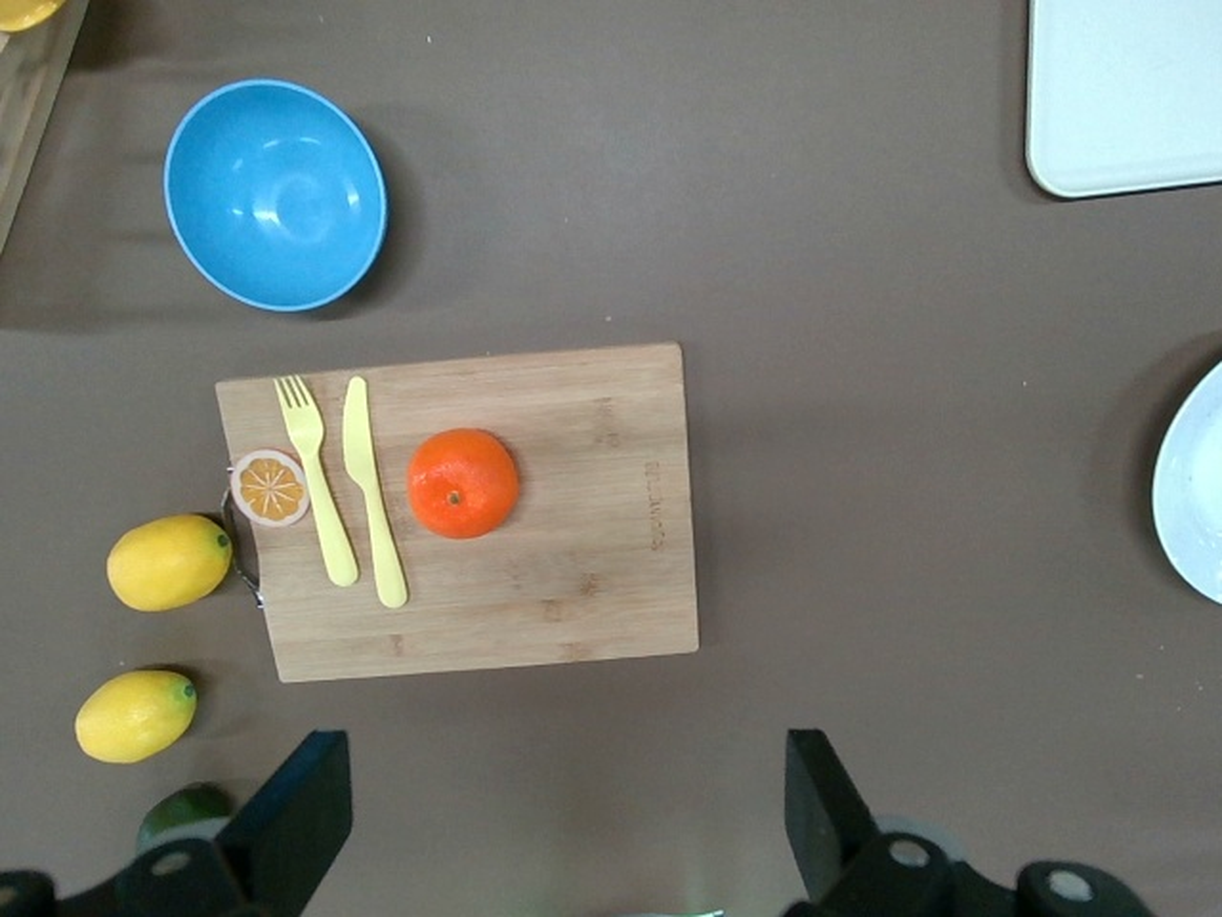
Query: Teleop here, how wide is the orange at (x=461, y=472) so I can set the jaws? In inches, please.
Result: 2.9 inches
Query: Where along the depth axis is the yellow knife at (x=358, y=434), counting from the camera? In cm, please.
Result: 52.8 centimeters
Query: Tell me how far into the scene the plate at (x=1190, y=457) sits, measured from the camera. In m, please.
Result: 0.540 meters
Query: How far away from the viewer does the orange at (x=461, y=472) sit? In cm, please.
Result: 48.2 centimeters
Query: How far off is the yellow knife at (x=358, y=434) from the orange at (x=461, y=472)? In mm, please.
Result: 100 millimeters
